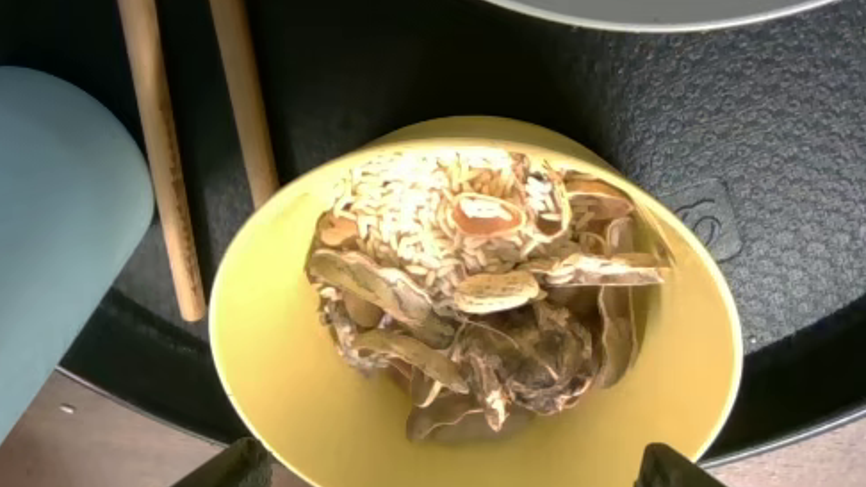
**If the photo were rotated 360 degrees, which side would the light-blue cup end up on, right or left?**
left

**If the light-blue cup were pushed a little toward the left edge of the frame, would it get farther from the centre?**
yes

